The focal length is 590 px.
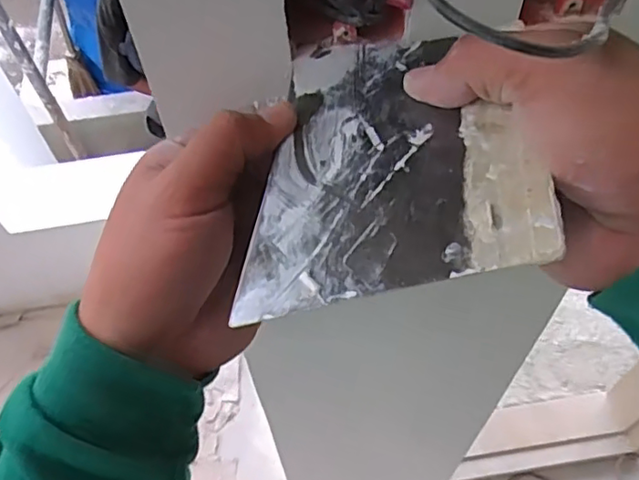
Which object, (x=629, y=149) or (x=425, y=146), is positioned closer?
(x=629, y=149)

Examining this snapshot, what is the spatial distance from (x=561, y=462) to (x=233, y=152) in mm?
1319

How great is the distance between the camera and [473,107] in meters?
0.220

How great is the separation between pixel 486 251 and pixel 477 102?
2.87 inches

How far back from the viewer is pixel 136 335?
220mm

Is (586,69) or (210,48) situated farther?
(210,48)

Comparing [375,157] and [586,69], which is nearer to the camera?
[586,69]

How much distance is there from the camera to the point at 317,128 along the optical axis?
0.238m

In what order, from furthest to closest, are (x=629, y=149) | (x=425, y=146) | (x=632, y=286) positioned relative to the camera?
(x=425, y=146) → (x=632, y=286) → (x=629, y=149)

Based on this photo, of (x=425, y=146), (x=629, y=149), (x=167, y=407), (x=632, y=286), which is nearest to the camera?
(x=629, y=149)

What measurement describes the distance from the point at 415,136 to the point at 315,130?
0.137 feet

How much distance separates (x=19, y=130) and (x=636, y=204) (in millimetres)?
1792

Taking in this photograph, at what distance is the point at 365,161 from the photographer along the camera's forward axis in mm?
217

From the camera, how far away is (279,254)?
0.196 metres

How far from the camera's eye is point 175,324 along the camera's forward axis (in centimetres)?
22.6

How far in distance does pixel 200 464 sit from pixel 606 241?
1378 mm

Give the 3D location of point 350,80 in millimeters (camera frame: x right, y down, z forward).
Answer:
(13, -68, 253)

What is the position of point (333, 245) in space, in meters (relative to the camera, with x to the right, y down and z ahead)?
(0.004, 0.002, 0.191)

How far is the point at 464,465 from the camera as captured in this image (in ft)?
4.374

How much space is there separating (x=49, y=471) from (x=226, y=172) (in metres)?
0.131

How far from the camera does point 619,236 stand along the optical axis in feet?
0.619

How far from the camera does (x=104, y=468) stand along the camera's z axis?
0.736ft

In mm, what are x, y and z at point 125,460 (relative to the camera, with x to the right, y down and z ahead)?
(-74, 84, 225)
